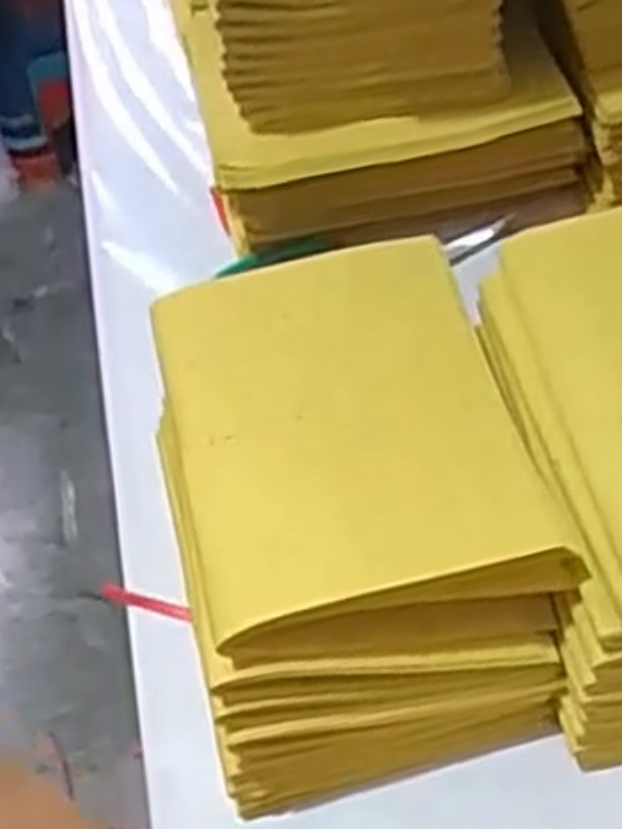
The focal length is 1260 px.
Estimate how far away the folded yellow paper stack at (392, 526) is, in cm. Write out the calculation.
Edges: (311, 258), (421, 769)
Physical size ≈ 18.9 cm
Apparent size = sqrt((421 - 311)^2 + (769 - 258)^2) = 523 px
Distance = focal length * physical size / apparent size = 1260 * 18.9 / 523 = 45.5 cm
